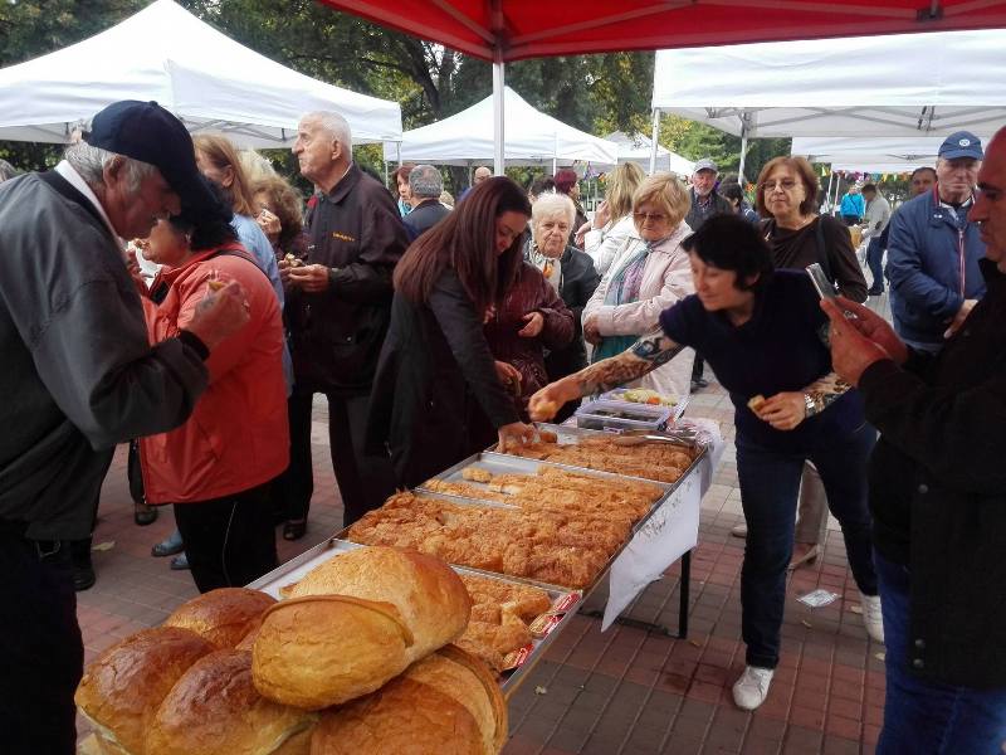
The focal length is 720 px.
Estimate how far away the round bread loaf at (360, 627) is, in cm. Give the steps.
Endpoints: (255, 687), (449, 565)
True span ≈ 33.6 cm
Apparent span = √((449 - 255)² + (687 - 565)²) = 229 px
Depth = focal length × true span / apparent span = 720 × 33.6 / 229 = 105.6 cm
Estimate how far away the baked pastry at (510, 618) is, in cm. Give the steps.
Endpoints: (501, 579), (501, 675)
True span ≈ 22.8 cm
Apparent span = 675 - 579 = 96 px
Depth = focal length × true span / apparent span = 720 × 22.8 / 96 = 171.0 cm
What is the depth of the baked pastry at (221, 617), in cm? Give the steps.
Endpoints: (165, 624), (275, 599)
True span ≈ 20.9 cm
Apparent span = √((275 - 165)² + (624 - 599)²) = 113 px
Depth = focal length × true span / apparent span = 720 × 20.9 / 113 = 133.2 cm
